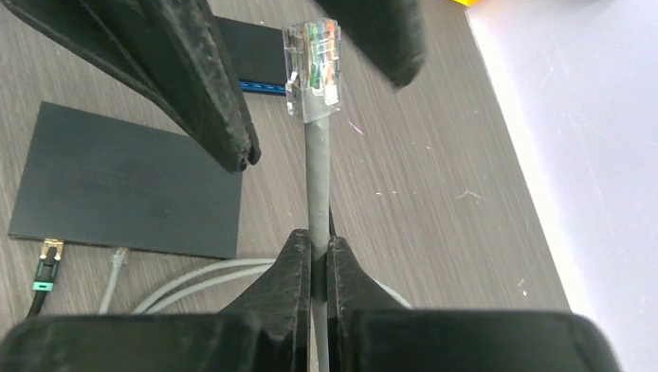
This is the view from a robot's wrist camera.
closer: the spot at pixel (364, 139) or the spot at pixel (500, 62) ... the spot at pixel (364, 139)
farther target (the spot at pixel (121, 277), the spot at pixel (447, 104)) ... the spot at pixel (447, 104)
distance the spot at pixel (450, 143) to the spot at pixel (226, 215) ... 36.7 centimetres
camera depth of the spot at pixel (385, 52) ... 11.9 centimetres
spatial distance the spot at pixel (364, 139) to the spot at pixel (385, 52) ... 37.9 centimetres
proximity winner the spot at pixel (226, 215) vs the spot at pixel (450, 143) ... the spot at pixel (226, 215)
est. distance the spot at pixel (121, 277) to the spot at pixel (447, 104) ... 48.5 centimetres
